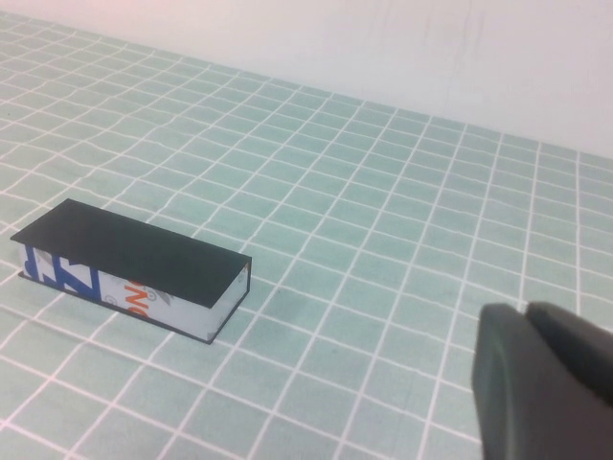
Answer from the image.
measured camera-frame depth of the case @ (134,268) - 448 mm.
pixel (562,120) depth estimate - 792 mm.
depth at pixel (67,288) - 469 mm.
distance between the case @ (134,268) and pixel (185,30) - 612 mm.
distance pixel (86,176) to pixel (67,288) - 199 mm.
